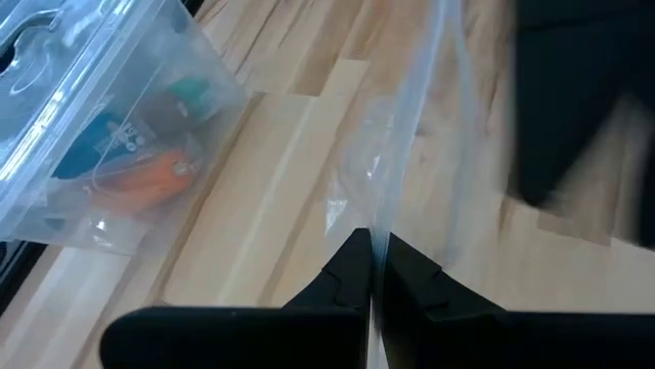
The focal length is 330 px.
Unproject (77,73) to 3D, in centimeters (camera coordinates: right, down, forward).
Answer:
(-17.2, -7.8, 22.3)

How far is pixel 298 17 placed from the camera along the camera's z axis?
16.49 inches

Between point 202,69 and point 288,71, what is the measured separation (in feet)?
0.313

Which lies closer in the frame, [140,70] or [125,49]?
[125,49]

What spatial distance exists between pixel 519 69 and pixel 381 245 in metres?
0.054

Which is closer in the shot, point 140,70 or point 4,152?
point 4,152

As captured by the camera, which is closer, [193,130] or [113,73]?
[113,73]

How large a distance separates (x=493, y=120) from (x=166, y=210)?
1.082 ft

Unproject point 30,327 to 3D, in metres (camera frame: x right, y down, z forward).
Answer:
(-0.316, 0.147, 0.345)

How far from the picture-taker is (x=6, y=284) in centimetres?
37.6

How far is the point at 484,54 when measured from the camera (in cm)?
31.0

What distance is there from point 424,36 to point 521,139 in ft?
1.011

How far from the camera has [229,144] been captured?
1.207 feet

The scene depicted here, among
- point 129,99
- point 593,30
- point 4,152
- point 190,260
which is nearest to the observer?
point 593,30

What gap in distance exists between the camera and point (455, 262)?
0.808 feet

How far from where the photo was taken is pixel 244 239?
0.311 metres

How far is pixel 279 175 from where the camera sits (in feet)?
1.080

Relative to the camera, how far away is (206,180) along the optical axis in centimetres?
35.6

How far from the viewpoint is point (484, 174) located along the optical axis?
0.266 m

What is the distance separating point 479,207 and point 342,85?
0.609 feet

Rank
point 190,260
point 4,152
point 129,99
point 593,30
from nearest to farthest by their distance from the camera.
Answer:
point 593,30 → point 4,152 → point 129,99 → point 190,260

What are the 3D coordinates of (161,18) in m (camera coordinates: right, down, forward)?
(-0.142, -0.141, 0.275)

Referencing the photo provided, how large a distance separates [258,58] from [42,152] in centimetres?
26.1
